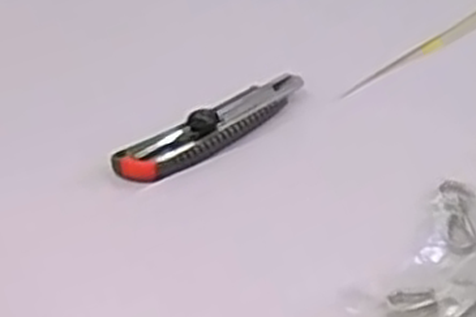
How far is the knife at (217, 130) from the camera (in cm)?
60.0
